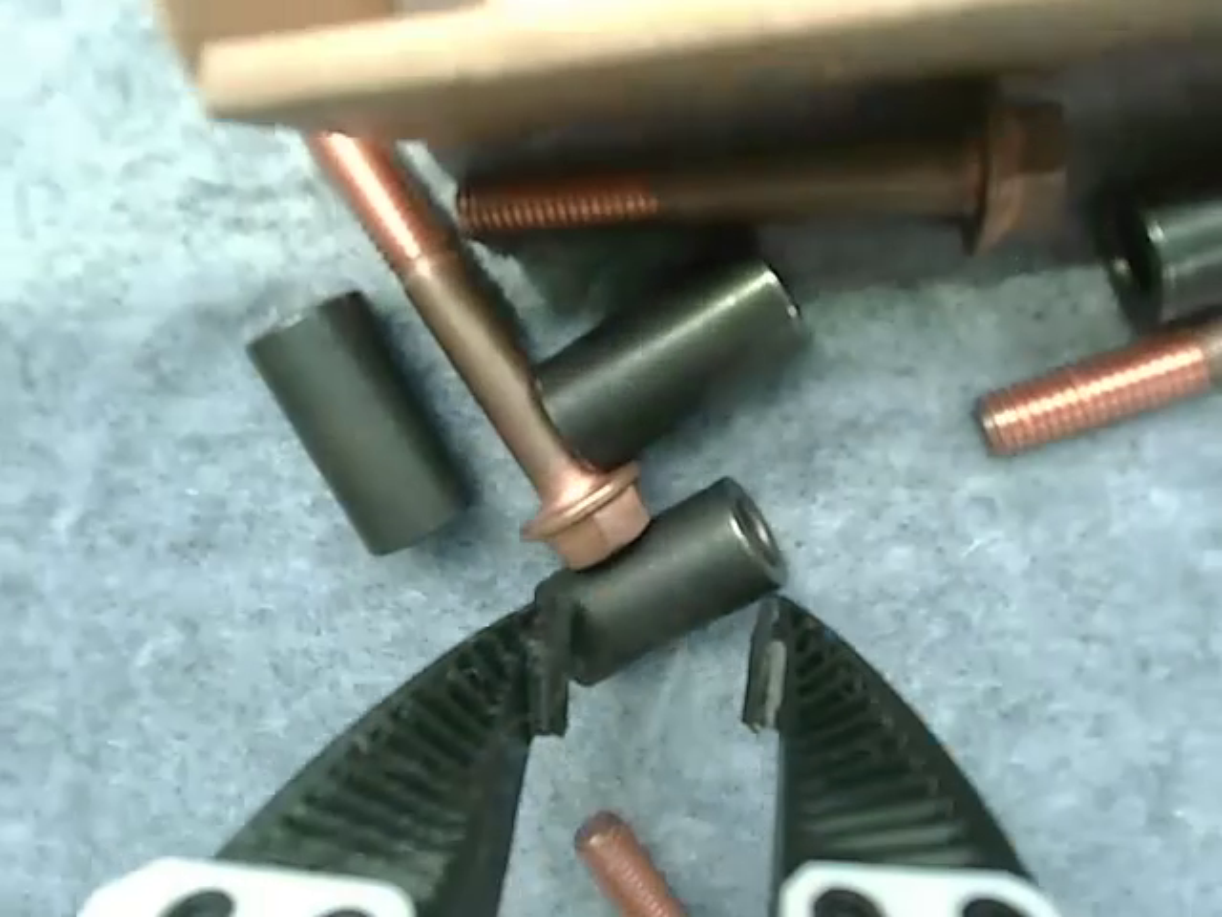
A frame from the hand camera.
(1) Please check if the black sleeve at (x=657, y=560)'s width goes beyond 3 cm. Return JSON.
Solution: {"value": false}
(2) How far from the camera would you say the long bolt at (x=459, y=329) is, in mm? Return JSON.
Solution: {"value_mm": 116}
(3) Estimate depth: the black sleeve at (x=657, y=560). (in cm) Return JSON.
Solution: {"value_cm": 12}
